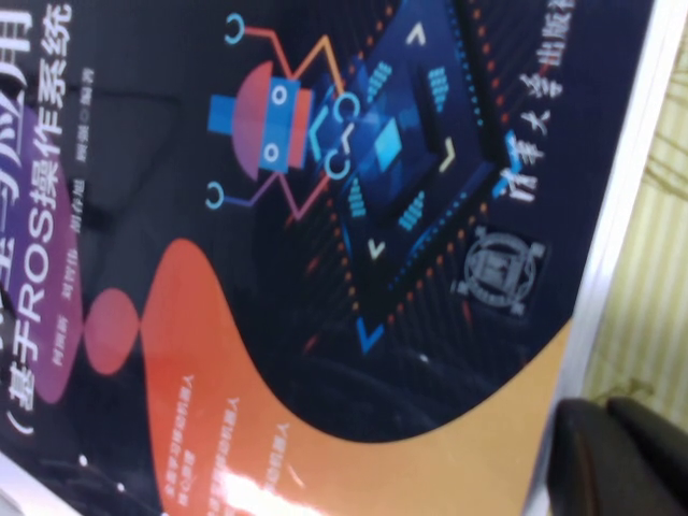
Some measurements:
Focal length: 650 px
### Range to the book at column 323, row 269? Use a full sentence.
The z-distance from the camera to the book at column 323, row 269 is 13.9 centimeters.

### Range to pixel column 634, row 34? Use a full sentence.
The z-distance from the camera to pixel column 634, row 34 is 10.4 centimeters.

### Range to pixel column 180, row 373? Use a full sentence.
The z-distance from the camera to pixel column 180, row 373 is 16.5 centimeters.

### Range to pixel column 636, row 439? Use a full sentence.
The z-distance from the camera to pixel column 636, row 439 is 9.9 centimeters.

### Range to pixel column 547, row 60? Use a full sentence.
The z-distance from the camera to pixel column 547, row 60 is 11.1 centimeters.

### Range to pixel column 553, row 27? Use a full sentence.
The z-distance from the camera to pixel column 553, row 27 is 11.0 centimeters.

